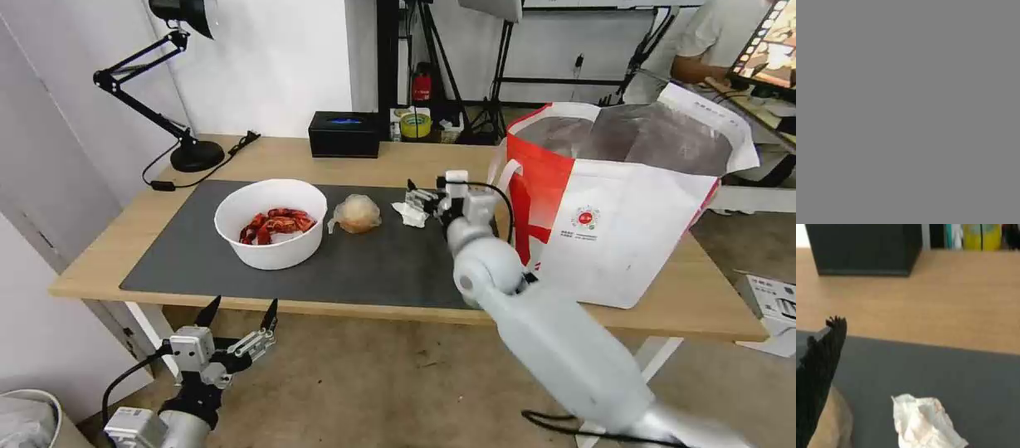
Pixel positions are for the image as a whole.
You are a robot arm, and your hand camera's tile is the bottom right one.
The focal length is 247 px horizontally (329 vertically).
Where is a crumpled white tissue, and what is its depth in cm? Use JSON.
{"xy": [932, 442], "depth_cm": 21.2}
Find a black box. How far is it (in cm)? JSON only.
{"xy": [864, 231], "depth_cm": 44.1}
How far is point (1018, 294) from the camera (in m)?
0.408
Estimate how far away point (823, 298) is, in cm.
44.9
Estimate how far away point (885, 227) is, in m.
0.429
